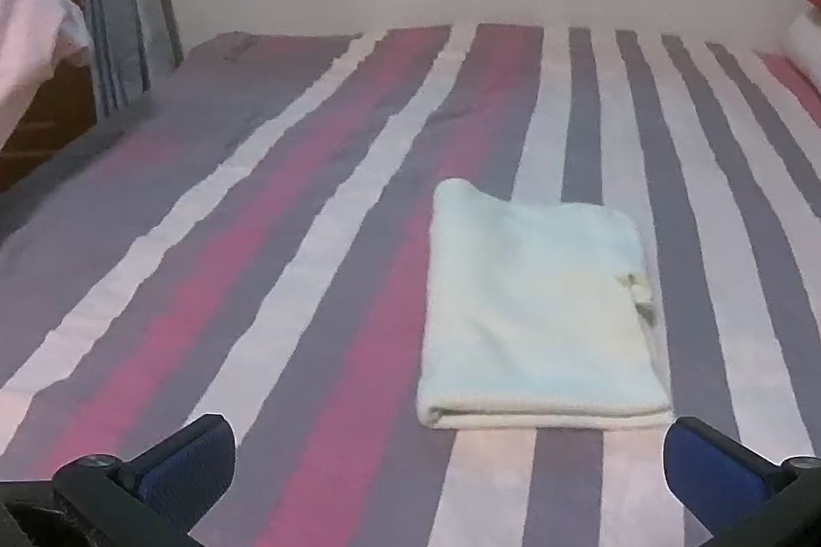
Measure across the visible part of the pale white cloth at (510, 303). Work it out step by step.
True size ≈ 17.8 cm
Edges: (427, 303), (652, 304)
Size in the image = √((652 - 427)² + (304 - 303)²) = 225 px
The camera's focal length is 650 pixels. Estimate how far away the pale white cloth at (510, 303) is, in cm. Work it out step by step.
Depth = focal length × true size / size in the image = 650 × 17.8 / 225 = 51.4 cm
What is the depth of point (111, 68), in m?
1.365
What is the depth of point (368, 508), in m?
0.386
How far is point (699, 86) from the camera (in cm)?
106.6
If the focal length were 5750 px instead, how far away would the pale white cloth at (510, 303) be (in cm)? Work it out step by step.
Depth = focal length × true size / size in the image = 5750 × 17.8 / 225 = 454.9 cm
